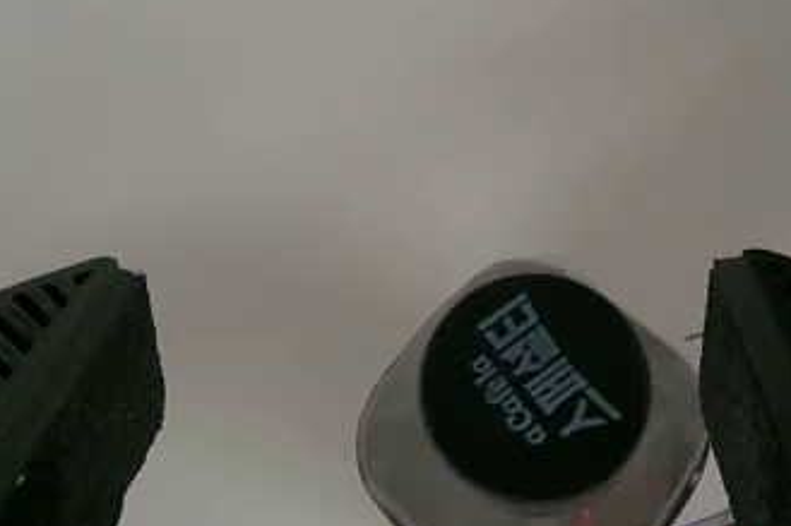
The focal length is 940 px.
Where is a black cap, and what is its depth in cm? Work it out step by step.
Location: (537, 392)
Edge pixels: (421, 387), (650, 387)
Size in the image = 650 - 421 = 229 px
Actual size ~ 3.7 cm
Distance from the camera = focal length * actual size / size in the image = 940 * 3.7 / 229 = 15.2 cm
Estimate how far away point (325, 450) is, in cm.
31.4
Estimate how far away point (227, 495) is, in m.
0.31
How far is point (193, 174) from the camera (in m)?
0.35
